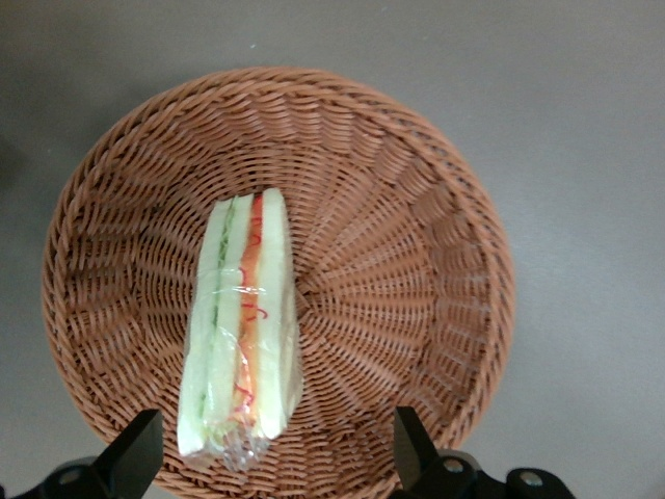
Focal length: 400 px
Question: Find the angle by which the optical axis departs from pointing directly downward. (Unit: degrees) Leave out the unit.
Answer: 10

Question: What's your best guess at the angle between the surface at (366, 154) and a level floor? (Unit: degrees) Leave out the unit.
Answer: 61

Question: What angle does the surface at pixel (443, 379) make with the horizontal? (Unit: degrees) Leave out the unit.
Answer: 62

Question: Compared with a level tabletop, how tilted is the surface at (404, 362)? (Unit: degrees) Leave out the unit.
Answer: 12

